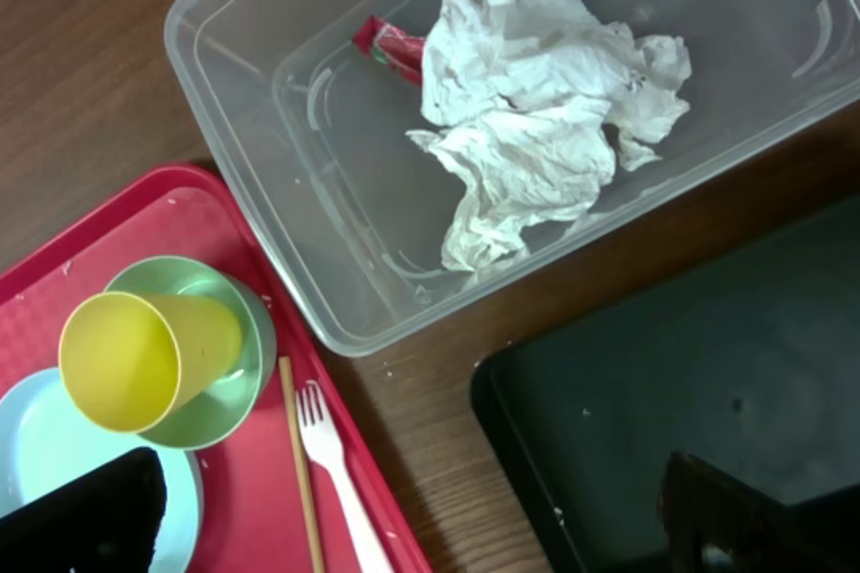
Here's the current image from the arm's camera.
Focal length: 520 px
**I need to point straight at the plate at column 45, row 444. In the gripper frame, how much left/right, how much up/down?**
11.0 inches to the left, 8.0 inches down

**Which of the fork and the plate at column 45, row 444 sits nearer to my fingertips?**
the fork

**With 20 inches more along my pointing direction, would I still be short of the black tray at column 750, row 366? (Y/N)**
N

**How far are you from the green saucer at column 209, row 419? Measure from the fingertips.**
10.6 inches

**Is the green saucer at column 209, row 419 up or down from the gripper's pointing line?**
down

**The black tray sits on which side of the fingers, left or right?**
right

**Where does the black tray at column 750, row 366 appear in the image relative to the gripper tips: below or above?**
above

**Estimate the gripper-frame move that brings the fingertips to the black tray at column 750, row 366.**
7.6 inches to the right, 3.6 inches down, 6.9 inches forward

